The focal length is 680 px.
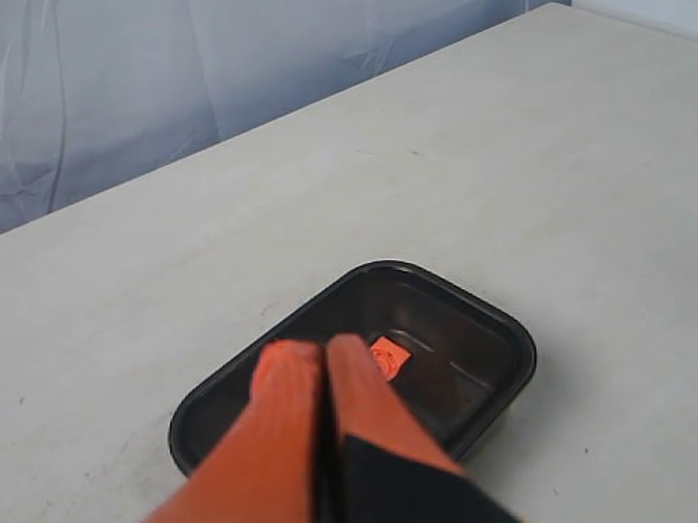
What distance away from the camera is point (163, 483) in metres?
0.474

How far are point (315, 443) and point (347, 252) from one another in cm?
55.6

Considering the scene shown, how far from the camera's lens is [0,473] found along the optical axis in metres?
0.485

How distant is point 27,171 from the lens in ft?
2.436

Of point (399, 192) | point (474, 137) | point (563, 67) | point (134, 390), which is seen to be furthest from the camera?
point (563, 67)

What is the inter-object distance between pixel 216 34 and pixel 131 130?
153 mm

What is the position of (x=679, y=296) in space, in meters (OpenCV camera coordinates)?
(0.269, 0.028, 0.584)

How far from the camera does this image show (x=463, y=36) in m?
1.080

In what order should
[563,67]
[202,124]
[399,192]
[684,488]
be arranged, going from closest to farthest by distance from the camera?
[684,488]
[399,192]
[202,124]
[563,67]

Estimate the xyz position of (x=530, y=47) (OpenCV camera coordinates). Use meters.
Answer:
(0.257, -0.304, 0.974)

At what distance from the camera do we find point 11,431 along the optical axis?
51.0 cm

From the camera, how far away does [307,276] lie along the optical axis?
2.046ft

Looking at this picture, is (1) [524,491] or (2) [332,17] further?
(2) [332,17]

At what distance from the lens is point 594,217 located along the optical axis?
26.31 inches

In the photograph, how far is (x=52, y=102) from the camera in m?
0.719

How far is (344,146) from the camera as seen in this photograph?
79.2cm

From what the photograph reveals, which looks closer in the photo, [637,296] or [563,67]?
[637,296]

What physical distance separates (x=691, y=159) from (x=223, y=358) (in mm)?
524

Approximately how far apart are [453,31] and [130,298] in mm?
694

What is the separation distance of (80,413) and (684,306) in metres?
0.481

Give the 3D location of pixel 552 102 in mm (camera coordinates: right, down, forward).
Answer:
(248, -196, 844)

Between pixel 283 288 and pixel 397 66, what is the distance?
533 millimetres

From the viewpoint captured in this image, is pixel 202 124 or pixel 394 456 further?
pixel 202 124
